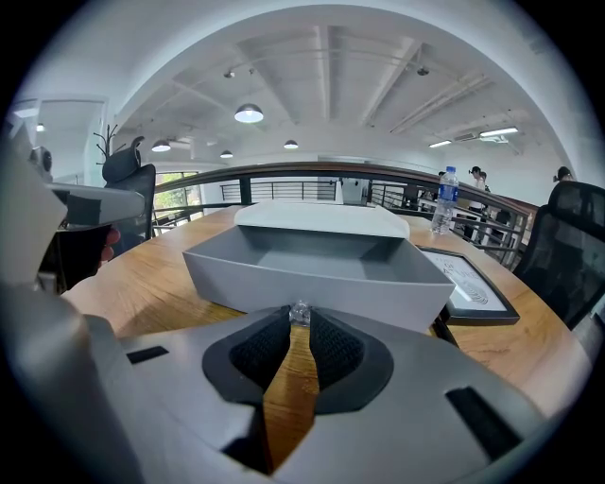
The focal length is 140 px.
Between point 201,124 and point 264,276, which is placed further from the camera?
point 201,124

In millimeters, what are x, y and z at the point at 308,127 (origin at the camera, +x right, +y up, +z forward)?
(191, 4383, 4742)

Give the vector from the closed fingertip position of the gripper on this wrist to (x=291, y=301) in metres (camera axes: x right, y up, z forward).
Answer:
(-0.004, -0.001, 0.010)

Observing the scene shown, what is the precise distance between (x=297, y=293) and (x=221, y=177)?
978mm

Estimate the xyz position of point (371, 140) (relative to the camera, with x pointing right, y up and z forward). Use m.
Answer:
(2.662, 3.889, 4.655)

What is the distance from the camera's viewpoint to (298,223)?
190mm

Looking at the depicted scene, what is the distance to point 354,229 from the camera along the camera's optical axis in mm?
178

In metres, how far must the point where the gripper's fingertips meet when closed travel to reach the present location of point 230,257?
0.121

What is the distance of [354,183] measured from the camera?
240.41 inches

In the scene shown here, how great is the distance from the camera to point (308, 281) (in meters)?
0.109

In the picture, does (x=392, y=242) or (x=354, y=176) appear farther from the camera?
(x=354, y=176)

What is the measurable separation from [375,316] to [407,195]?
13.708 feet

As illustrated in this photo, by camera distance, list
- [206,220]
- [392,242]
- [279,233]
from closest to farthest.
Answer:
1. [392,242]
2. [279,233]
3. [206,220]

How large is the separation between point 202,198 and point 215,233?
729.7 centimetres

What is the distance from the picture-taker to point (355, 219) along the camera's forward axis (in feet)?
0.666

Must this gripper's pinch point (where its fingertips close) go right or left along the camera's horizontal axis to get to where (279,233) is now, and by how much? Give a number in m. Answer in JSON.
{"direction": "left", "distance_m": 0.034}

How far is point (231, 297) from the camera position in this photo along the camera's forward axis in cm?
12.9

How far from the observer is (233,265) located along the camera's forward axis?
0.385ft

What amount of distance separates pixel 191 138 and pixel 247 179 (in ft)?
16.784

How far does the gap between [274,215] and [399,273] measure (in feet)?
0.650

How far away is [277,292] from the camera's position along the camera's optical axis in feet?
0.382

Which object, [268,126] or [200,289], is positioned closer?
[200,289]

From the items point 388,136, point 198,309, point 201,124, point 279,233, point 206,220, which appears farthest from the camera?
point 388,136

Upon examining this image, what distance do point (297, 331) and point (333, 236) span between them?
0.481 ft

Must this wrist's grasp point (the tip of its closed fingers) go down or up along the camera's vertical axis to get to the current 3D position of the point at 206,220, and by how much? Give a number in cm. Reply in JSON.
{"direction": "up", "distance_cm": 11.9}

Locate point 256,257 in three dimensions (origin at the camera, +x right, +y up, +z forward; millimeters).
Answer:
(-78, -32, 226)

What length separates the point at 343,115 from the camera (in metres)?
4.288
